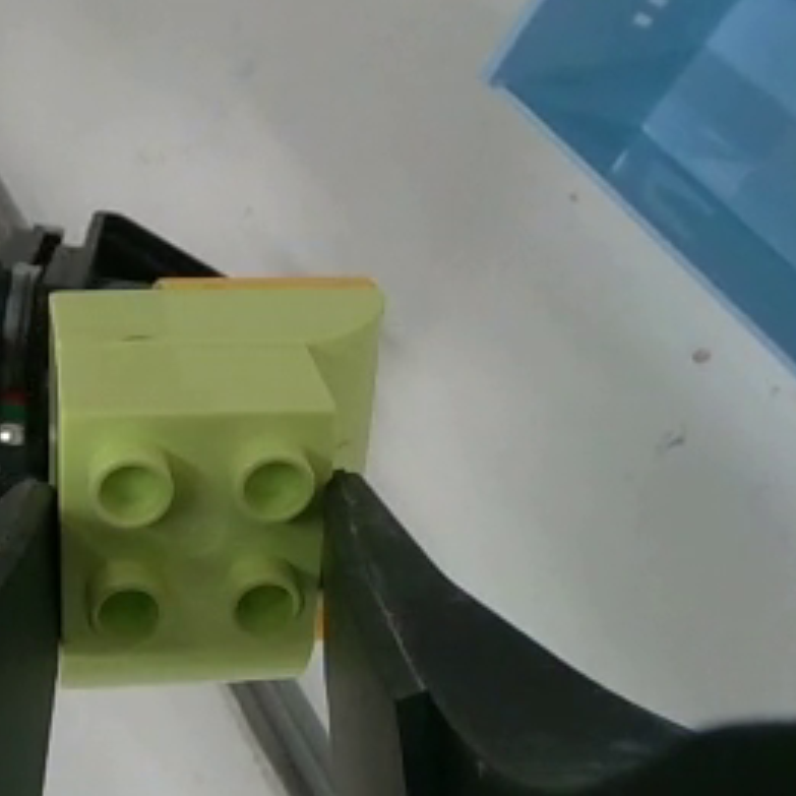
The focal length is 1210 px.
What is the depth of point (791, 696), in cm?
33.0
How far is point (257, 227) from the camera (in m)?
0.52
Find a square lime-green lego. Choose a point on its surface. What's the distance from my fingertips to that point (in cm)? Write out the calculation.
Where the fingertips would meet: pixel (195, 503), depth ≈ 14.9 cm
Square lime-green lego: pixel (205, 434), depth ≈ 13.7 cm
Ahead = object depth - fingertip depth = 13.7 - 14.9 = -1.2 cm
Right of the fingertips ≈ 0.2 cm
Down from the fingertips ≈ -0.9 cm
Distance = √(ahead² + right² + down²) = √((-1.2)² + 0.2² + (-0.9)²) = 1.5 cm
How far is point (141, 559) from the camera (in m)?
0.14
